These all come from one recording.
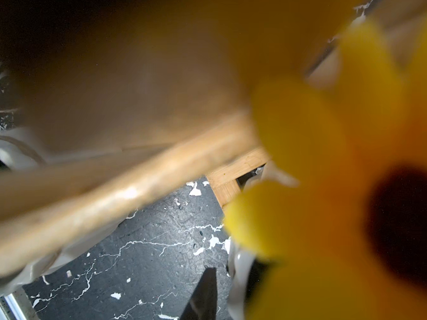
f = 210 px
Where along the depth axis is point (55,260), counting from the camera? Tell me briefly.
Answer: The distance from the camera to point (55,260) is 13.7 cm.
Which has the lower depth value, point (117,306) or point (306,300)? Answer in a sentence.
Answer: In this photo, of point (117,306) and point (306,300), the one closer to the camera is point (306,300).
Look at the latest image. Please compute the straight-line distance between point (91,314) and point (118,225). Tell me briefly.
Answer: The straight-line distance between point (91,314) and point (118,225) is 9.1 cm.
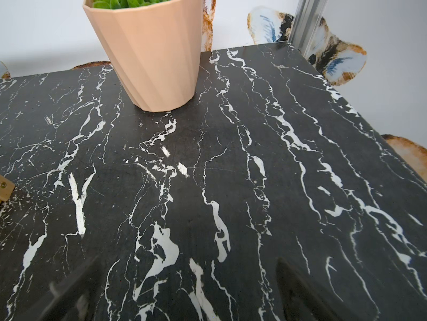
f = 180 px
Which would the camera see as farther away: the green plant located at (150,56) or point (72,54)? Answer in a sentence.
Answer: From the camera's viewpoint, the farther of the green plant located at (150,56) and point (72,54) is point (72,54).
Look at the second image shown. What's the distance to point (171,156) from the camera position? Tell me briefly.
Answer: From the lens, point (171,156) is about 21.5 cm away.
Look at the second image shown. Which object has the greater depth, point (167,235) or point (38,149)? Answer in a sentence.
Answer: Comparing point (167,235) with point (38,149), the object at greater depth is point (38,149).
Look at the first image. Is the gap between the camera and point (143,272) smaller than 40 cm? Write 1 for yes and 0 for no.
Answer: 1
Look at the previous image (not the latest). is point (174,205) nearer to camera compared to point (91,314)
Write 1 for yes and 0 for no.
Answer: 1
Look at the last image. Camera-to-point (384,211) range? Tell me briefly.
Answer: Measured from the camera, point (384,211) is 18.6 cm away.
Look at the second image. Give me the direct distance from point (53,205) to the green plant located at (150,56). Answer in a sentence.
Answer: Measured point to point, point (53,205) and the green plant located at (150,56) are 18.6 cm apart.
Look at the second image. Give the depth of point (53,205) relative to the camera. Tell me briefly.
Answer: Point (53,205) appears at a camera distance of 17.2 cm.
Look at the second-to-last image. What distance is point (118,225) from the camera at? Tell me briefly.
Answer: Point (118,225) has a depth from the camera of 20.4 cm.
